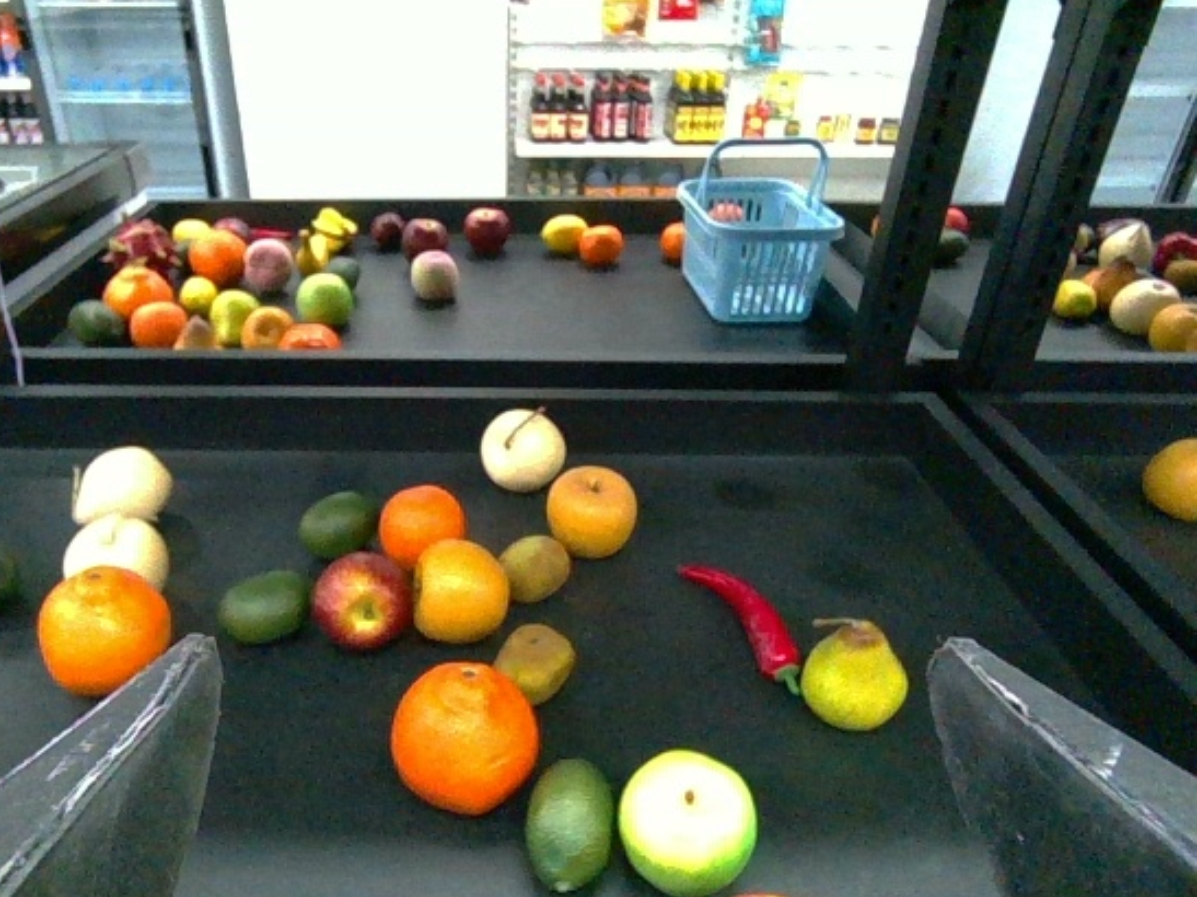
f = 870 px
Q: teleop here, will the apple fit between the pads at 10 centimeters open? Reply YES or NO.
A: YES.
Q: Could you estimate how far the yellow fruit is from the camera? A rough figure will do.
A: 72 centimeters from the camera.
Q: Which is nearer to the camera, would you say: the apple or the shelf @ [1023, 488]?
A: Pretty sure it's the apple.
Q: For the log: distance between the shelf and the yellow fruit @ [458, 587]? A rough figure will do.
A: Just about 56 centimeters.
